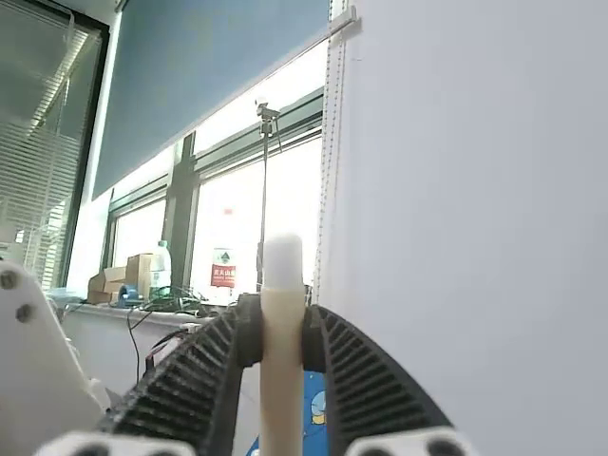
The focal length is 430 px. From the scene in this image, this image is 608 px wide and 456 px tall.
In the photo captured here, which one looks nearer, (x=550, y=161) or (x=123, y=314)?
(x=550, y=161)

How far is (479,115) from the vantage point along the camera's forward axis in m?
0.551

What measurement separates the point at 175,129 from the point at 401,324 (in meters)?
1.057

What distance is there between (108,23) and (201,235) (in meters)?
1.425

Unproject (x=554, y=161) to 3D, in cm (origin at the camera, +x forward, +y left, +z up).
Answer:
(47.0, -26.3, 7.4)

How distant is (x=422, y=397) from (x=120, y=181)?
176.4 cm

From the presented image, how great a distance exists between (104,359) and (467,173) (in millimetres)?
1217

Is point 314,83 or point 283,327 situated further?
point 314,83

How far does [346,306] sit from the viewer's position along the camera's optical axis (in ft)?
2.104

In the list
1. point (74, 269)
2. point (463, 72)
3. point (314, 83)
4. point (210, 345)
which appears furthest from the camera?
point (74, 269)

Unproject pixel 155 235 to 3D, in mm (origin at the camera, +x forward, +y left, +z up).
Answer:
(1595, 588, -25)

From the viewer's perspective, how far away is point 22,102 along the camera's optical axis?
191.3 cm

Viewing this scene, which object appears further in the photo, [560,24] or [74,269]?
[74,269]

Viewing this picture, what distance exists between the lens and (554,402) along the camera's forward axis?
0.419 m

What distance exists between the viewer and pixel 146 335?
1103mm

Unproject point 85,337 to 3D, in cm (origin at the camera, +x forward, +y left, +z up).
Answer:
(149.2, 79.2, -37.9)

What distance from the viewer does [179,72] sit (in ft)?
4.671

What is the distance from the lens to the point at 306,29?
3.048ft

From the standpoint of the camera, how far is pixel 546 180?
470 millimetres

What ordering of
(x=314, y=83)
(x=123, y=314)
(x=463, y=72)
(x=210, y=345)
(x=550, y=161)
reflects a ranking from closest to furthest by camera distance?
1. (x=210, y=345)
2. (x=550, y=161)
3. (x=463, y=72)
4. (x=314, y=83)
5. (x=123, y=314)

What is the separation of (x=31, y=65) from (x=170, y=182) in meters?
0.997

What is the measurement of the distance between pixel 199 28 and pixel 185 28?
0.391ft

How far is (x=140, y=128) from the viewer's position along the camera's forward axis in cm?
160.3
